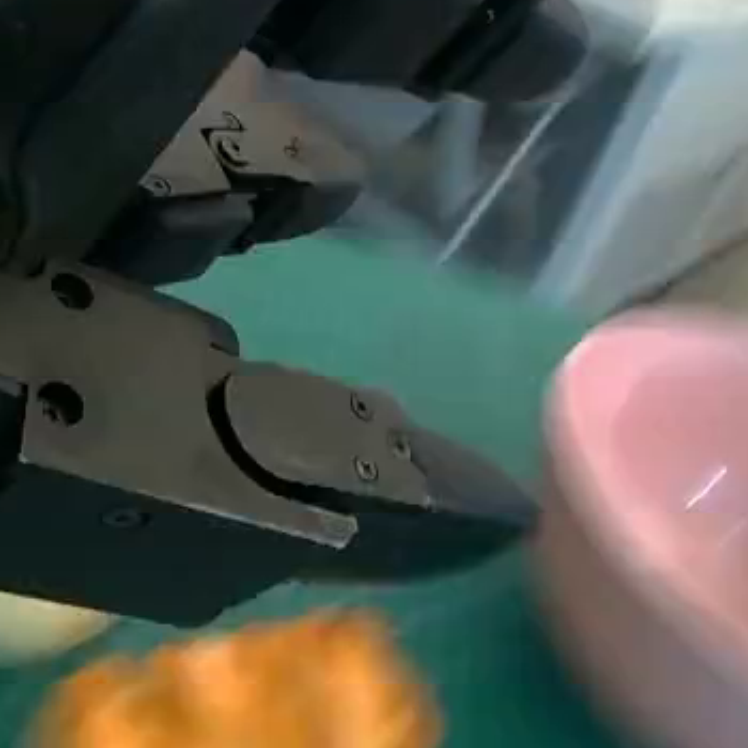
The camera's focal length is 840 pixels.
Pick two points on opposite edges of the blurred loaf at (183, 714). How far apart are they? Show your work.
True size ≈ 13.4 cm
Edge pixels: (33, 714), (441, 714)
Size in the image = 441 - 33 = 408 px
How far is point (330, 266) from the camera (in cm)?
49.3
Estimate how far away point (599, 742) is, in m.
0.286
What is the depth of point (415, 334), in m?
0.460
